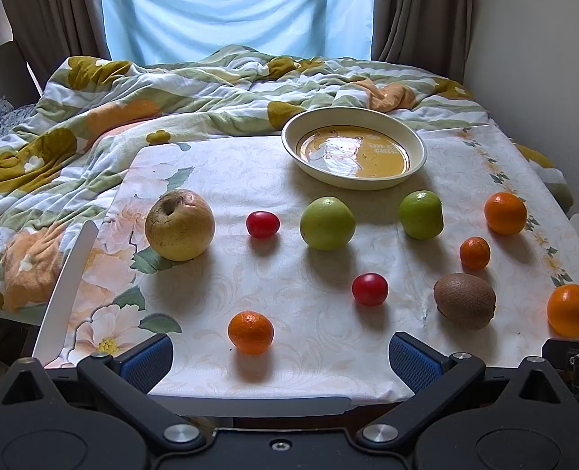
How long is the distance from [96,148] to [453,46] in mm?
1500

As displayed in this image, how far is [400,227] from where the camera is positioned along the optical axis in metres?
0.369

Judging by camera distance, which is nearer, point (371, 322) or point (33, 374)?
point (33, 374)

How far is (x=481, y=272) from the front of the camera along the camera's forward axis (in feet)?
1.064

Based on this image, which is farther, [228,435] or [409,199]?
[409,199]

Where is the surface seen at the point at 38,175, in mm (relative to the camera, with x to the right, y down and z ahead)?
(-722, -188, 768)

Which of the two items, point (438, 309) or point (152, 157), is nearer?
point (438, 309)

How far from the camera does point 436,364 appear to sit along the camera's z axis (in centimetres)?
9.6

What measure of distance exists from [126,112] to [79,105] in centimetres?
24.2

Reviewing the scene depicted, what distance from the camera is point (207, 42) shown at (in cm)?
141.3

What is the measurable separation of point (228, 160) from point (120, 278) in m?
0.223

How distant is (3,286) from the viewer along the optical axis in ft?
1.876

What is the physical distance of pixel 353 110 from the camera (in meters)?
0.502

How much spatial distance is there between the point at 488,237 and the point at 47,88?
51.69 inches

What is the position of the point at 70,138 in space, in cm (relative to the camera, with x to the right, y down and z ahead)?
(-65.4, -30.4, 83.6)

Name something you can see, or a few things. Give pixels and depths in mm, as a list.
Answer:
- bare dish (416,148): 441 mm

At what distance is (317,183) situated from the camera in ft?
1.383

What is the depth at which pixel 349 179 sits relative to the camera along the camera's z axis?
0.375m
